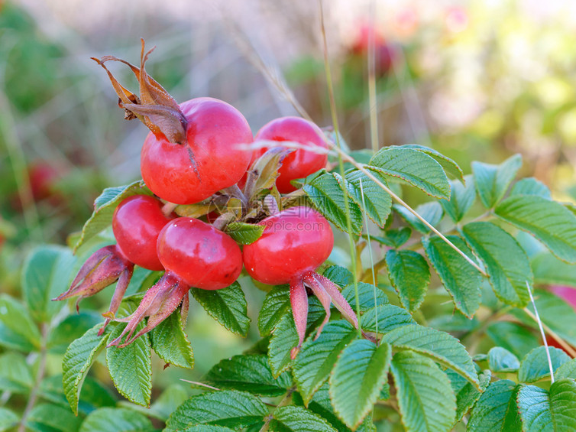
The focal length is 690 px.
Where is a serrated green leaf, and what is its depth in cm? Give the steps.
Position in the image: (434, 348)
Endpoints: (393, 329), (474, 367)
Apparent span = sqrt((474 - 393)^2 + (367 - 329)^2) = 89 px
Physical span ≈ 2.0 cm
Depth = focal length * physical span / apparent span = 690 * 2.0 / 89 = 15.5 cm
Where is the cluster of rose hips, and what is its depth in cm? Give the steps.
Position in the image: (202, 177)
Endpoints: (95, 60), (356, 319)
Apparent span = sqrt((356 - 95)^2 + (319 - 60)^2) = 368 px
Physical span ≈ 8.5 cm
Depth = focal length * physical span / apparent span = 690 * 8.5 / 368 = 15.9 cm
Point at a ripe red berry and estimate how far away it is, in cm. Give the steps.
Position in the image: (297, 263)
Endpoints: (277, 214), (321, 329)
Apparent span = sqrt((321 - 277)^2 + (329 - 214)^2) = 123 px
Physical span ≈ 2.9 cm
Depth = focal length * physical span / apparent span = 690 * 2.9 / 123 = 16.3 cm
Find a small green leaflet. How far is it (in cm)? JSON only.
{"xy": [546, 225], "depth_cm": 19.3}
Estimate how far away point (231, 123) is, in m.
0.16
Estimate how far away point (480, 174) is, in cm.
21.1
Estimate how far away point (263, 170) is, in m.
0.17
